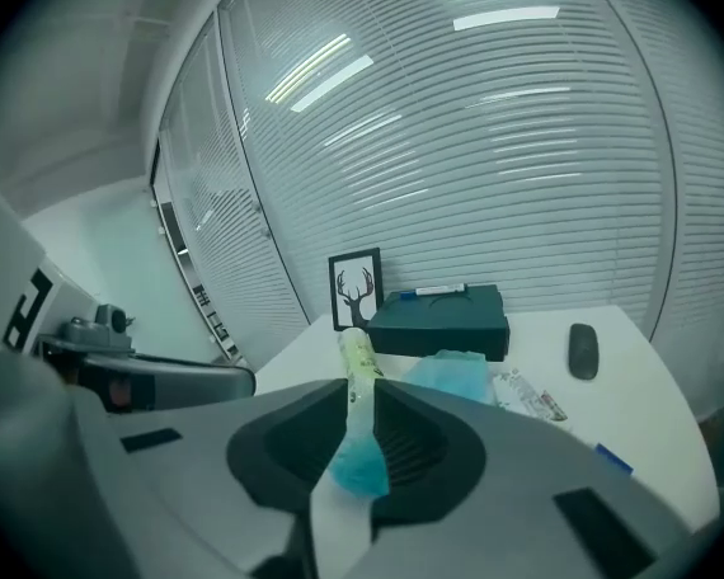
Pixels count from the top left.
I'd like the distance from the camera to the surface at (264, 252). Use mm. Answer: 671 mm
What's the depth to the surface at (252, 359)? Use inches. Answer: 52.0 in
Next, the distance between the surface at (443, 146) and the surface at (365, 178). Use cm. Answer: 18.1 cm
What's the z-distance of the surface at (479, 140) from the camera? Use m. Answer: 0.266 m
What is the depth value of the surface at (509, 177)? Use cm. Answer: 26.9 cm
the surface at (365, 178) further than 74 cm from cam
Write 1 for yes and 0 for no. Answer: 0
